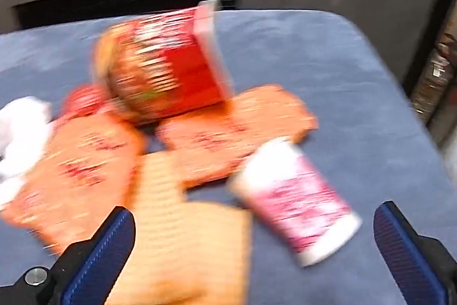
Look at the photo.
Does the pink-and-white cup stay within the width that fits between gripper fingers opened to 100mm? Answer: yep
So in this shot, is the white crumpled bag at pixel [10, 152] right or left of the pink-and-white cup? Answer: left
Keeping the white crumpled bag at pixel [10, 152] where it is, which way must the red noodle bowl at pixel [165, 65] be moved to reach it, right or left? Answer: left
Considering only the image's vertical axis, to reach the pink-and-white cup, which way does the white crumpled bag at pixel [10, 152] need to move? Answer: down
